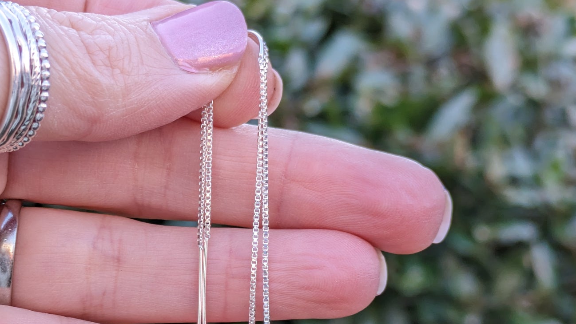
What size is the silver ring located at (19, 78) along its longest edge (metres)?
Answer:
0.021 m
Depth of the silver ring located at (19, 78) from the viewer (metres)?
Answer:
0.132 m
